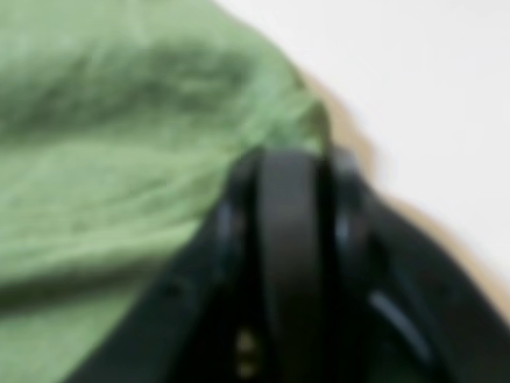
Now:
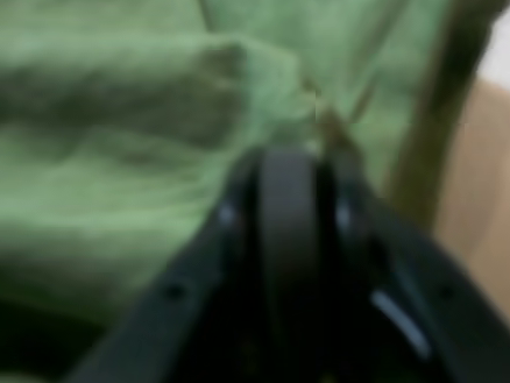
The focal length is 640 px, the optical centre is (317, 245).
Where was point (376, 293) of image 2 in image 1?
on the gripper
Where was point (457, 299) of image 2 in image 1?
on the gripper
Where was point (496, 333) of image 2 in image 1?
on the gripper
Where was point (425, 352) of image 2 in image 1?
on the gripper
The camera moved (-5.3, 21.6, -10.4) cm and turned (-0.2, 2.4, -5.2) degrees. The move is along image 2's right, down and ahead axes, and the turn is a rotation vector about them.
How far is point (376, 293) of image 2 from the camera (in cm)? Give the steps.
Match in image 1: it moves with the camera, so can't triangulate
Depth by eye ≈ 9.2 cm
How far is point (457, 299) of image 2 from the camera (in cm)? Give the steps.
Match in image 1: it moves with the camera, so can't triangulate
Depth by eye ≈ 8.1 cm
